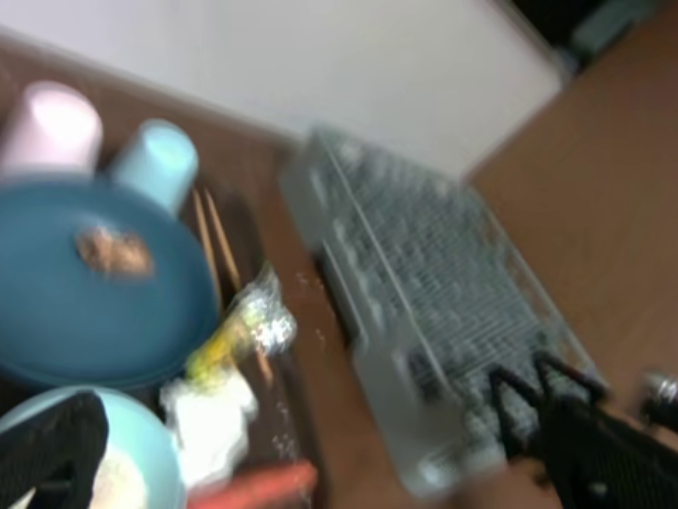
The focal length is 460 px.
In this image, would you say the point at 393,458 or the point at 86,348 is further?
the point at 393,458

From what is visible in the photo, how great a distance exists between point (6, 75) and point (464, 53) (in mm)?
696

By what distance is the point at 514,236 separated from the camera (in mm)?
1018

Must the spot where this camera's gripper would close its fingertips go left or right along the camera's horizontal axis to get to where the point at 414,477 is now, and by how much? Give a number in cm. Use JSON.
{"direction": "right", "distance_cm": 8.4}

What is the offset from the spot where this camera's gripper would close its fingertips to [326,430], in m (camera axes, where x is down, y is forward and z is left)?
(0.147, 0.374, 0.009)

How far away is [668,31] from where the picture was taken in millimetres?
865

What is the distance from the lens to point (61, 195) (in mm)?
387

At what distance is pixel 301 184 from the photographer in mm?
660

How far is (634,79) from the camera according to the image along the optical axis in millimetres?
894

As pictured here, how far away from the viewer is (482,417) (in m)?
0.567

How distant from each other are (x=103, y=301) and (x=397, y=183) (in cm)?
51.7

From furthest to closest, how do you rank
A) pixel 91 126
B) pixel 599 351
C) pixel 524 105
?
pixel 524 105 > pixel 599 351 > pixel 91 126

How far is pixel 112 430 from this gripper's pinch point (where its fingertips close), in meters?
0.283

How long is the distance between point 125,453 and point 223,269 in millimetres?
226

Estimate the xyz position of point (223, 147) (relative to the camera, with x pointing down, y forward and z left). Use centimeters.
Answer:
(-15.5, 66.3, 16.8)

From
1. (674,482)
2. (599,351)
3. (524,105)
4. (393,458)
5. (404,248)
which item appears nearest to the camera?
(674,482)

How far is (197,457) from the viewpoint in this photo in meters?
0.344

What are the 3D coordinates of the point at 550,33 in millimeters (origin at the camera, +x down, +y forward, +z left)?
(-429, 895, -409)

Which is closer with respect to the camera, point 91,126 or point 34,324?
point 34,324

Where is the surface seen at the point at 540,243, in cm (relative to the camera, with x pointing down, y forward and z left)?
(-2.2, 98.0, -42.5)

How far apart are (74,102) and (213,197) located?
202 millimetres

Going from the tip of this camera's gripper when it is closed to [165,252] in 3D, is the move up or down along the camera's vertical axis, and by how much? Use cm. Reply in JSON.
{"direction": "up", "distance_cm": 3.6}

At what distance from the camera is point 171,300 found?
0.419m

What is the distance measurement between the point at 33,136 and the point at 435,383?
0.438 meters

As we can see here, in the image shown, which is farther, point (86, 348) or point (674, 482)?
point (86, 348)

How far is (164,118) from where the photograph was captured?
615mm

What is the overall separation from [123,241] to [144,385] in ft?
0.477
